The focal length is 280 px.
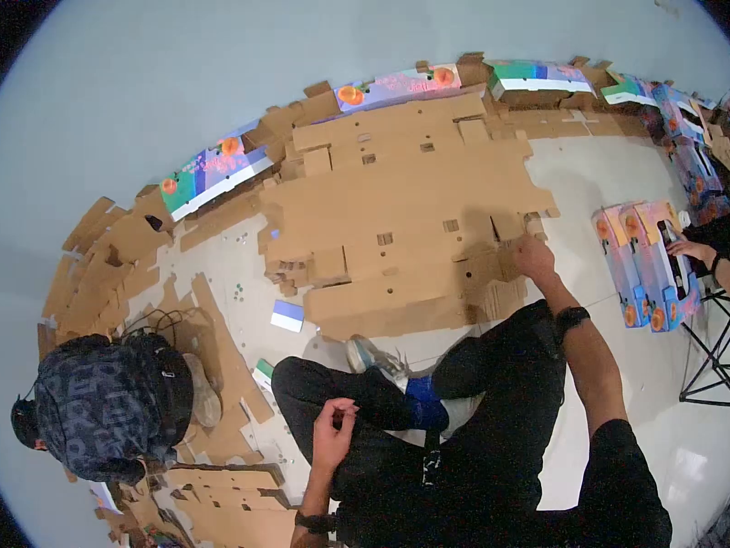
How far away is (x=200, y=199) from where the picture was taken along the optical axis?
867mm

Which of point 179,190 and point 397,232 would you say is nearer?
point 397,232

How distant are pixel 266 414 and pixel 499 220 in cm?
93.0

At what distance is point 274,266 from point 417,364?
49.6 centimetres

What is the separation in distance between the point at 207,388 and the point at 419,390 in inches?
28.39

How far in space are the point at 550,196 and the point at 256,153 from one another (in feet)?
3.181

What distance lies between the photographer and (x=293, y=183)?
2.641 ft

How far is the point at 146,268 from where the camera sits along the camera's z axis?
3.496ft

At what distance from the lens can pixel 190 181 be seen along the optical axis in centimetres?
83.3

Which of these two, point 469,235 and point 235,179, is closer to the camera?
point 469,235

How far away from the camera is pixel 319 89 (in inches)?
27.88

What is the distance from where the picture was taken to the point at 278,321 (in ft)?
2.825

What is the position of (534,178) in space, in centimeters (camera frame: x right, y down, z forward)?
(60.7, -35.7, 84.0)

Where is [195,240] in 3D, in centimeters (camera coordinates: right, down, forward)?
(-71.8, -14.8, 102.6)

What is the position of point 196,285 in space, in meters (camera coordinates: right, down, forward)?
(-0.672, 0.037, 0.975)

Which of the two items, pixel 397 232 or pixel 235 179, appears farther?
pixel 235 179

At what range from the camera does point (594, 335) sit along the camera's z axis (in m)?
0.324

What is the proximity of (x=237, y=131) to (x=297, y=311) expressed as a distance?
0.638 m

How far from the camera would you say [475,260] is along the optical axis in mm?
668

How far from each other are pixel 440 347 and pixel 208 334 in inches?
31.84

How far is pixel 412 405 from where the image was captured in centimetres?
64.3
